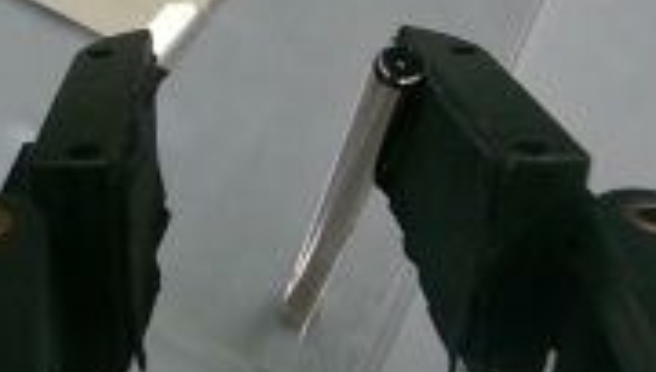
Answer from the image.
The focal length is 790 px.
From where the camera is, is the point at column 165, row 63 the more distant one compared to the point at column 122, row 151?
Yes.
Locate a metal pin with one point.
column 344, row 191
